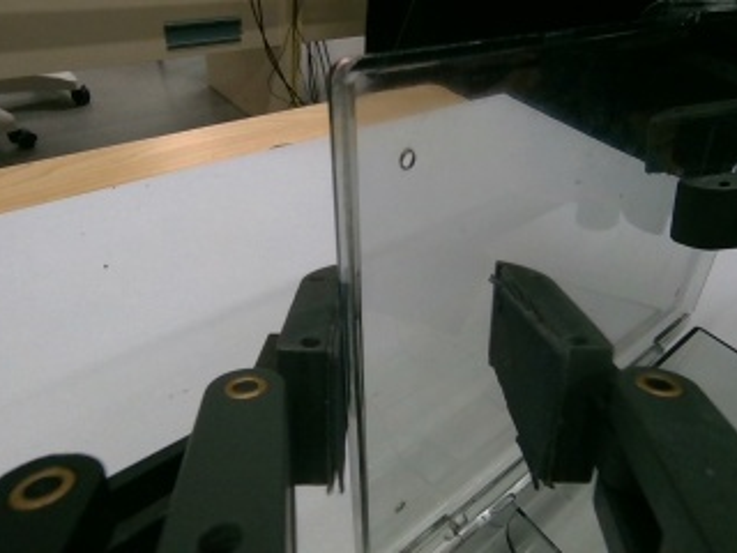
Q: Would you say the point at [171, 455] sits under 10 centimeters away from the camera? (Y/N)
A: Y
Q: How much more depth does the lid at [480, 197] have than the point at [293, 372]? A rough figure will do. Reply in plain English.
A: Looks like 2 centimeters.
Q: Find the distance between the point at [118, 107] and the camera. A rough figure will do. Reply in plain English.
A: 171 centimeters or so.
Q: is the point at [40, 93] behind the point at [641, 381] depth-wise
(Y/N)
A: Y
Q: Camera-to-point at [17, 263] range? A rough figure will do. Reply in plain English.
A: The depth is 26 centimeters.
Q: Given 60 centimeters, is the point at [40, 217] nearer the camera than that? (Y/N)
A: Y
